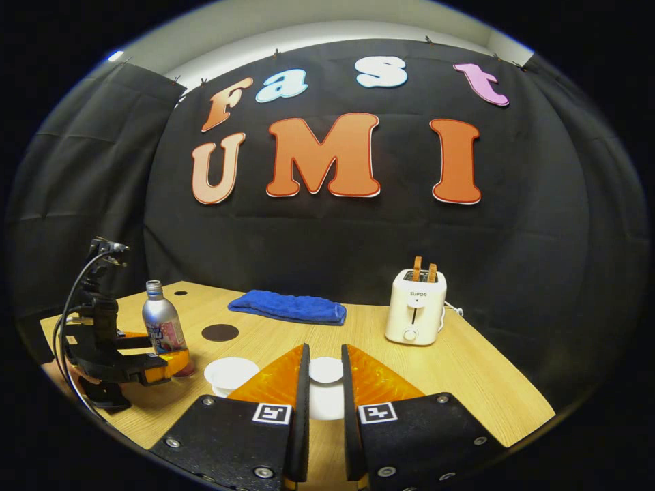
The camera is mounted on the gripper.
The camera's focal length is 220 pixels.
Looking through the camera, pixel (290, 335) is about forty-seven centimetres away.
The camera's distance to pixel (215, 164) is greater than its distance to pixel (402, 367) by forty centimetres.
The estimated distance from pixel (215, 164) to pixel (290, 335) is seventy-six centimetres.
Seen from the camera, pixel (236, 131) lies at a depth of sixty-nine centimetres.
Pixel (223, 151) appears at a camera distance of seventy-two centimetres.
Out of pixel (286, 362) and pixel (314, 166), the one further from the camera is pixel (314, 166).
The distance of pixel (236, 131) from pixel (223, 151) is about ten centimetres.
